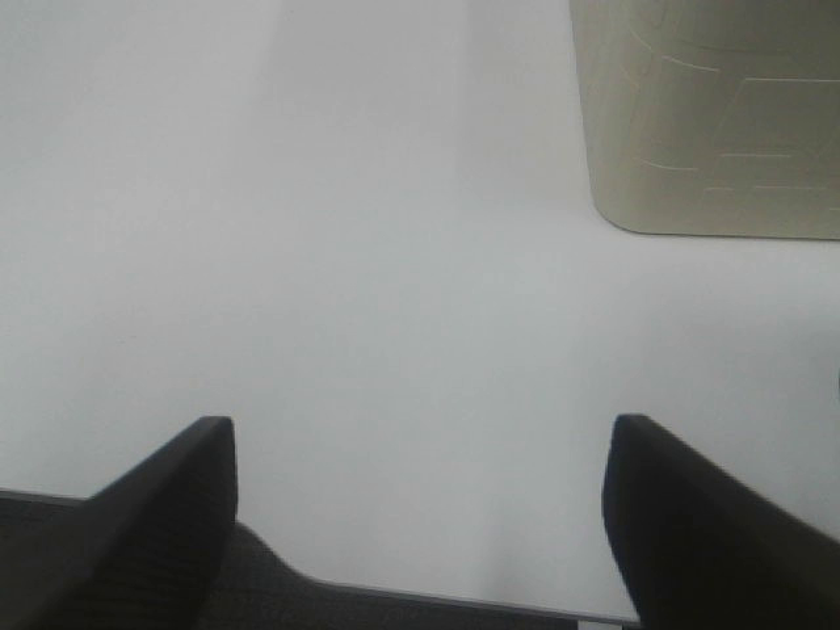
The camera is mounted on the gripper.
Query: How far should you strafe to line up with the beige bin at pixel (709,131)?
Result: 15.0 cm right, more or less.
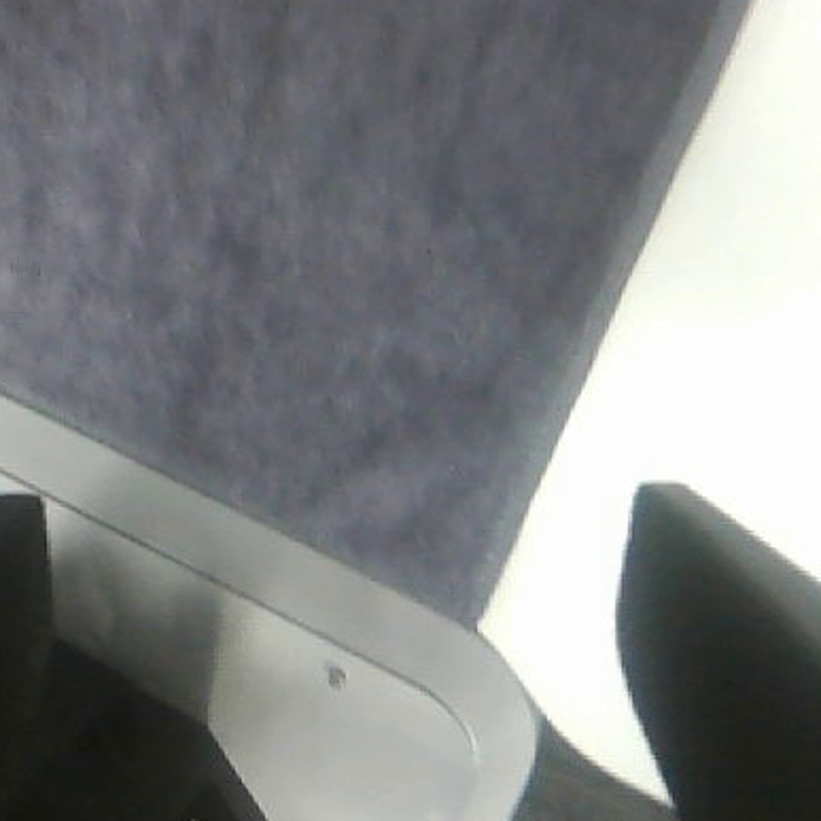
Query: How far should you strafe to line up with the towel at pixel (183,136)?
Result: 3.3 cm left, more or less.
